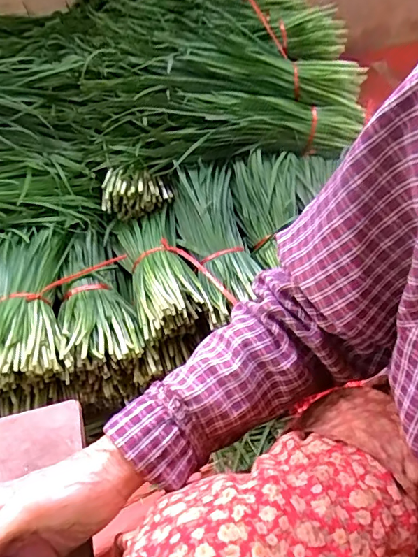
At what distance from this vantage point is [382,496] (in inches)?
11.83

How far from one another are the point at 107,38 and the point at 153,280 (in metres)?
0.53

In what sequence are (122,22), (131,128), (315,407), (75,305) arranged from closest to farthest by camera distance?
(315,407)
(75,305)
(131,128)
(122,22)

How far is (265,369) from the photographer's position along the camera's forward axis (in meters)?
0.36

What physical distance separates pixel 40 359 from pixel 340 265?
0.46 m

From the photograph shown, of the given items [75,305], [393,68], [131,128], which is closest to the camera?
[75,305]

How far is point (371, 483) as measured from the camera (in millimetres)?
304

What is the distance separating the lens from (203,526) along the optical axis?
268 mm

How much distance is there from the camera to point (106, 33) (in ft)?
2.94

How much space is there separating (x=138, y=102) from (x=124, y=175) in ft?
0.43

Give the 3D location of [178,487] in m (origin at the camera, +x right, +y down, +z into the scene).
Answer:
(-0.022, 0.152, 0.328)

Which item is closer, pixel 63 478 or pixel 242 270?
pixel 63 478

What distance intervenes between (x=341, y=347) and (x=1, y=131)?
65.7 centimetres

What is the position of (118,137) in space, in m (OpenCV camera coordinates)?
(-0.150, -0.234, 0.752)

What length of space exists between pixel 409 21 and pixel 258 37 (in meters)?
0.88

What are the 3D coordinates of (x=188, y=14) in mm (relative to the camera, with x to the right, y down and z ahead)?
(-43, -550, 944)

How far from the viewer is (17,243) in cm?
71.7

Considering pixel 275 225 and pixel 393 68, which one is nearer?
pixel 275 225

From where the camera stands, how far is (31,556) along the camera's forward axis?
29.8 cm

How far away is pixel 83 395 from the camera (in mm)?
688

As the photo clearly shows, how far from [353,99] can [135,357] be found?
624 millimetres

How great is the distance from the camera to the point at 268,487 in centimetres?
28.9

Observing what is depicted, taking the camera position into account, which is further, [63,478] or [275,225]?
[275,225]
